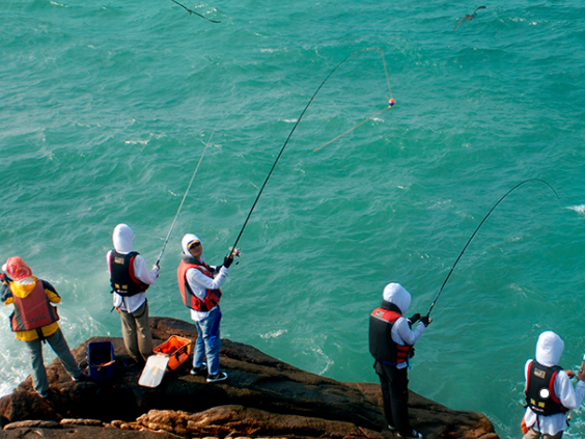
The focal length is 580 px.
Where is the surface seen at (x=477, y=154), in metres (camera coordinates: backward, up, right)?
(-20.41, 2.32, 6.58)

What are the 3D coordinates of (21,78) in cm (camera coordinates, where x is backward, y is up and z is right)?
(-2816, 651, -1252)

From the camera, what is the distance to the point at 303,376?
29.3 ft

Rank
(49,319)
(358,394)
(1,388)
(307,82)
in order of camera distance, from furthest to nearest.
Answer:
(307,82) > (1,388) > (358,394) > (49,319)

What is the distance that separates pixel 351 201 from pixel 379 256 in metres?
2.94

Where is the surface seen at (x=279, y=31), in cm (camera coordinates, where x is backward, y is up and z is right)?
(-3121, 988, -65)

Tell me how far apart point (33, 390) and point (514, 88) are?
2239cm

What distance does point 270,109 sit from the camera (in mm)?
24381

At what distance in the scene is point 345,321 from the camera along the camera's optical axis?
14942 millimetres

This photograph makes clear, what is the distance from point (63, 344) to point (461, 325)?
9.81 meters

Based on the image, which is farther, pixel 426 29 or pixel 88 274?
pixel 426 29

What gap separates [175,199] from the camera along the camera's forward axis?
19689mm

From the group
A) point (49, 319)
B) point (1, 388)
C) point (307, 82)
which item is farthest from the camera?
point (307, 82)

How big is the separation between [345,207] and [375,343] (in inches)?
463

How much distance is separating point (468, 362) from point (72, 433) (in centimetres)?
927

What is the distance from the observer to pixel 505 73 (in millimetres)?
25665

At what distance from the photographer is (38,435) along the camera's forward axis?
6735 mm

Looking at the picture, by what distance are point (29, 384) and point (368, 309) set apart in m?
9.17

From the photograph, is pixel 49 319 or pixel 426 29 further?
pixel 426 29

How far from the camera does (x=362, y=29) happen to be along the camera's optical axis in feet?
99.9

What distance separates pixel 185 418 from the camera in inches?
288

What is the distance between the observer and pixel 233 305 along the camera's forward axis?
51.5 feet

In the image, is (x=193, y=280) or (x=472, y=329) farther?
(x=472, y=329)
